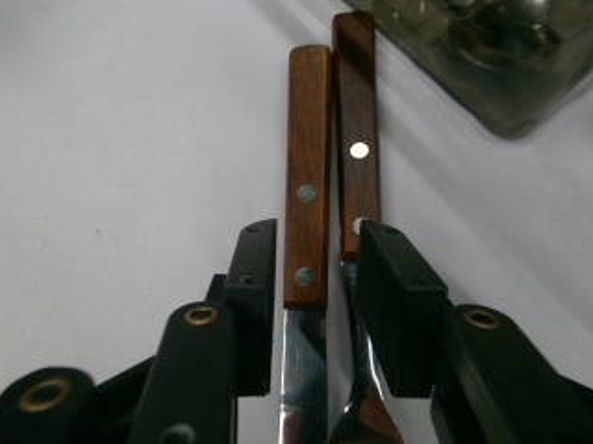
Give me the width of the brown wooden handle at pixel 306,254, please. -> 1.3 centimeters
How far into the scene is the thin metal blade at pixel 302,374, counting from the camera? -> 9.5 centimeters
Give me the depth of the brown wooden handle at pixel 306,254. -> 10.9 centimeters
